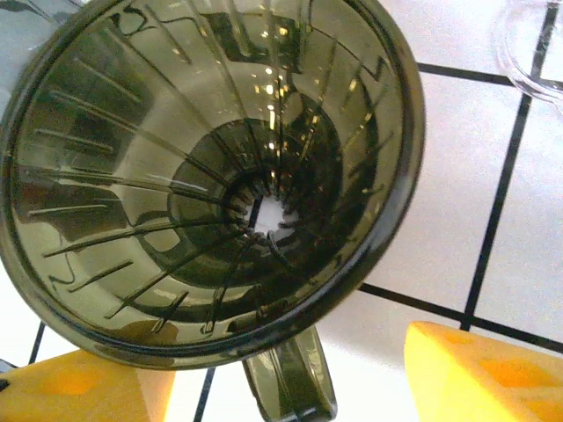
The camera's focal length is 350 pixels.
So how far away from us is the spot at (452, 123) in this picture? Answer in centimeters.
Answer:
14.7 centimeters
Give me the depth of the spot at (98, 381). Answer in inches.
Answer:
2.5 inches
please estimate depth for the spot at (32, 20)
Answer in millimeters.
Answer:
204 millimeters
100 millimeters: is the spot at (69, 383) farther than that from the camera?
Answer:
no
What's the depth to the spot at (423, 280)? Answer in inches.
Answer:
5.7 inches
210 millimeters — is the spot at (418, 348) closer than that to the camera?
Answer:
yes
